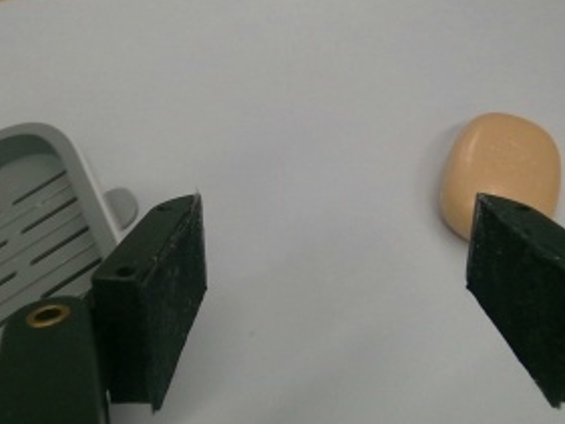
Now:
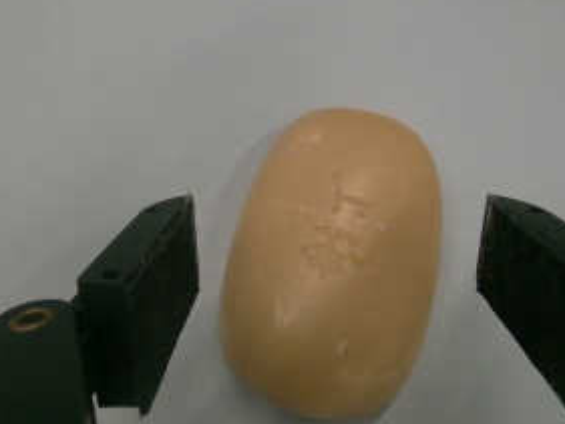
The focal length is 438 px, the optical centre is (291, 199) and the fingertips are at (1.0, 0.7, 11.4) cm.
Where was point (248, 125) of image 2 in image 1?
[437, 121]
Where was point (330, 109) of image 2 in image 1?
[497, 113]
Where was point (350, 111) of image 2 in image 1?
[508, 116]
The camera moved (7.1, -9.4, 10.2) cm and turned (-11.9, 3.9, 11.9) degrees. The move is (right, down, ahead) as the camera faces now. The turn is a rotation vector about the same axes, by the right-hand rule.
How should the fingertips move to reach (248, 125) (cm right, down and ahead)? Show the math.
Match in image 1: (437, 121)
Lens distortion: small
Without the rotation = (437, 121) rotated by (11.9, -3.9, -11.9) degrees = (384, -2)
Parallax in x = 384 − 248 = 136 px
Pixels from centre = 384 − 291 = 93 px
Depth = (focal length × move right − pixels from centre × move ahead) ÷ parallax = (438 × 7.1 − 93 × 10.2) ÷ 136 = (3109.8 − 948.6) ÷ 136 = 2161.2 ÷ 136 = 15.9 cm
Right of the camera = (x − centre x) × depth ÷ focal length = (248 − 291) × 15.9 ÷ 438 = -1.6 cm
Down from the camera = (y − centre y) × depth ÷ focal length = (125 − 199) × 15.9 ÷ 438 = -2.7 cm
From the fingertips = (right, down, depth) − fingertips = (-1.6, -2.7, 15.9) − (1.0, 0.7, 11.4) = (-2.6, -3.4, 4.5) cm
Between the fingers? no
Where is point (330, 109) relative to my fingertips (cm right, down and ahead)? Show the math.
Match in image 1: (497, 113)
Lens distortion: small
Without the rotation = (497, 113) rotated by (11.9, -3.9, -11.9) degrees = (443, -23)
Parallax in y = -23 − 109 = -132 px
Pixels from centre = -23 − 199 = -222 px
Depth = (focal length × move down − pixels from centre × move ahead) ÷ parallax = (438 × (-9.4) − (-222) × 10.2) ÷ (-132) = (-4117.2 − (-2264.4)) ÷ (-132) = -1852.8 ÷ (-132) = 14.0 cm
Right of the camera = (x − centre x) × depth ÷ focal length = (330 − 291) × 14.0 ÷ 438 = 1.2 cm
Down from the camera = (y − centre y) × depth ÷ focal length = (109 − 199) × 14.0 ÷ 438 = -2.9 cm
From the fingertips = (right, down, depth) − fingertips = (1.2, -2.9, 14.0) − (1.0, 0.7, 11.4) = (0.2, -3.6, 2.6) cm
Between the fingers? no
